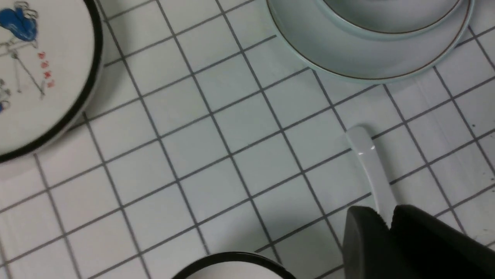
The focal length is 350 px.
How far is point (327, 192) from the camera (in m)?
0.286
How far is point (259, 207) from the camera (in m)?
0.283
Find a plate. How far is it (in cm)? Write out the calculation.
Position in the image: (363, 60)
Edge pixels: (285, 41), (458, 41)
Span in pixels = 458 - 285 = 173 px
Physical span ≈ 14.2 cm
Distance from the camera = focal length × physical span / span in pixels = 350 × 14.2 / 173 = 28.7 cm
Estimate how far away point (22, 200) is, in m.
0.279
